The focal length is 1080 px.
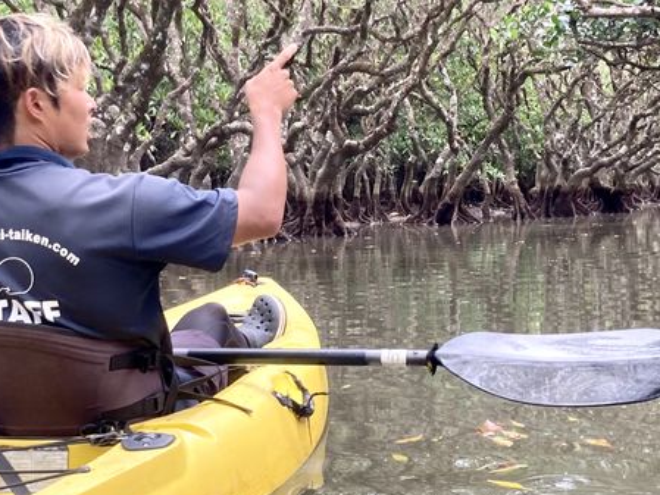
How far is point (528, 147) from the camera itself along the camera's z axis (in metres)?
27.1

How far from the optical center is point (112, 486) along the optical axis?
300cm

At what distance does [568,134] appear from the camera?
2553cm

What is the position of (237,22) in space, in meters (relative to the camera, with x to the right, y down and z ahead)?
(-1.19, -2.91, 14.13)

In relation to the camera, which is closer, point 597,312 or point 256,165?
point 256,165

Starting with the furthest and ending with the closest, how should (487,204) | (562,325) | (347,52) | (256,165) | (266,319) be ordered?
1. (487,204)
2. (347,52)
3. (562,325)
4. (266,319)
5. (256,165)

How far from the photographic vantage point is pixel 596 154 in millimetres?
25631

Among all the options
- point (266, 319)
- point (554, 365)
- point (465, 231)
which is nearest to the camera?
point (554, 365)

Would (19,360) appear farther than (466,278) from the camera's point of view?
No

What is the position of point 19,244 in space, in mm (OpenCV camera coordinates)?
(-845, -8, 3007)

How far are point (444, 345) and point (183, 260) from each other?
1225 mm

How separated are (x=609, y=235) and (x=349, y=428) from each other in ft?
49.0

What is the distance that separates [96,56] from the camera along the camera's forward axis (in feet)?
48.9

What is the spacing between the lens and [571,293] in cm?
981

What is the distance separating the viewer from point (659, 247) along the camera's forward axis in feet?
52.0

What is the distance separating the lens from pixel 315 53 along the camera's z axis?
62.2ft

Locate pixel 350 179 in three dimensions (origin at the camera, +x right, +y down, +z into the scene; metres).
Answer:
(0.48, -1.52, 24.39)

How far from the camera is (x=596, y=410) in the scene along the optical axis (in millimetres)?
5081

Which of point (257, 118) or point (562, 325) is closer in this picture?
point (257, 118)

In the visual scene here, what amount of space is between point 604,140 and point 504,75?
21.1 feet

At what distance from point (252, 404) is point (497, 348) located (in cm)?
92

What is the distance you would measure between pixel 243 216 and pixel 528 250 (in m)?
13.1

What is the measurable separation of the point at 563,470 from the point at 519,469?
170mm
